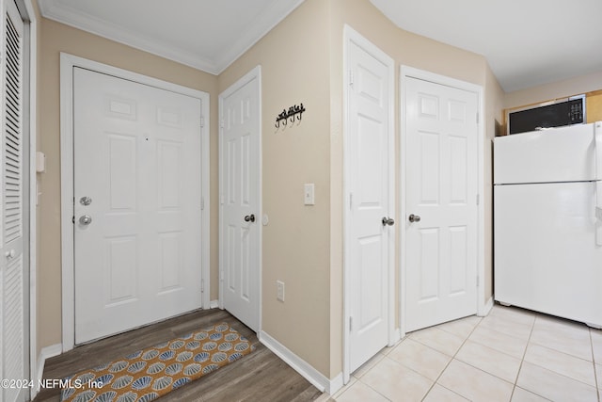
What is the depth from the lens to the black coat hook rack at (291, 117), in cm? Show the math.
Edge pixels: (275, 120), (305, 110)
Actual size parallel to the image plane: about 20.9 cm
Size in pixels = sqrt((305 - 275)^2 + (120 - 110)^2) = 32 px
Focal length: about 260 px
Depth = focal length * actual size / size in pixels = 260 * 20.9 / 32 = 169.8 cm
